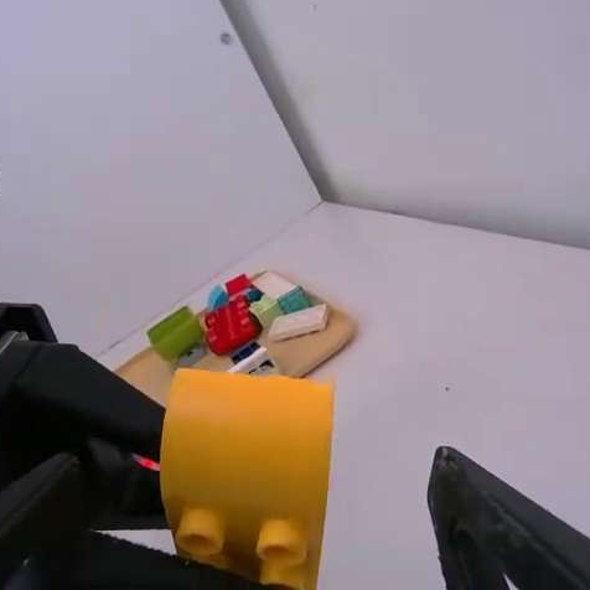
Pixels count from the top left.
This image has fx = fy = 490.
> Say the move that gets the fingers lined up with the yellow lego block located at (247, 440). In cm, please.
0.1 to the left, 0.9 up
